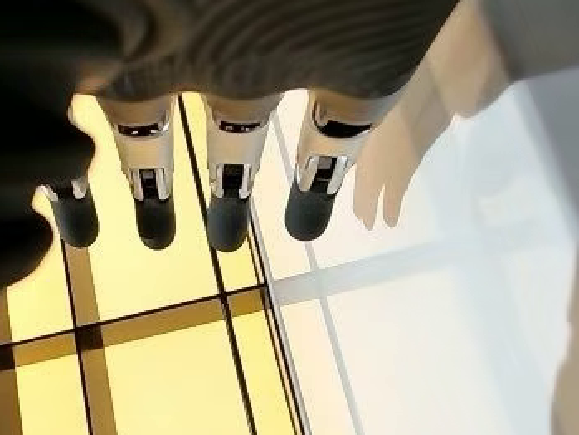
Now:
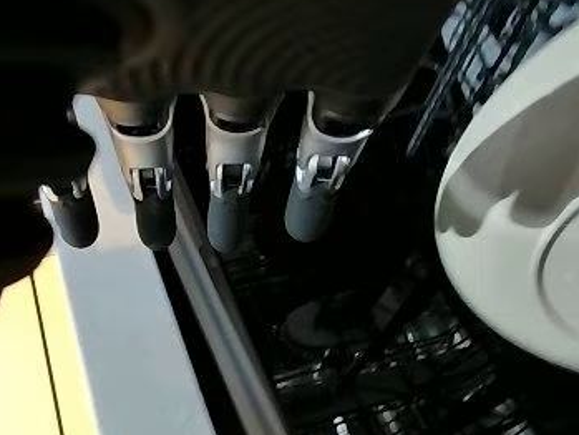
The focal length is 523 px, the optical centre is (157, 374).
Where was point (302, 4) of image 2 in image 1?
on the gripper
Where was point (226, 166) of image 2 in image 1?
on the gripper
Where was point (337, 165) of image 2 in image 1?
on the gripper
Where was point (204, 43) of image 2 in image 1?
on the gripper
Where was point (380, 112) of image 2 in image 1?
on the gripper
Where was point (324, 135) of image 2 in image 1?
on the gripper
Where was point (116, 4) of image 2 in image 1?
on the gripper
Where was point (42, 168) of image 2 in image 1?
on the gripper
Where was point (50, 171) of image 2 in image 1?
on the gripper
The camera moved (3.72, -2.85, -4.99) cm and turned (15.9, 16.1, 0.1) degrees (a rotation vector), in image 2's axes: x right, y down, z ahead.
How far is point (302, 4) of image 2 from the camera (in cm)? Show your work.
In image 1: it moves with the camera, so can't triangulate
Depth by eye: about 6.5 cm
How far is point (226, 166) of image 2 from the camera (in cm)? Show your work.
In image 1: it moves with the camera, so can't triangulate
Depth by eye: about 15.7 cm
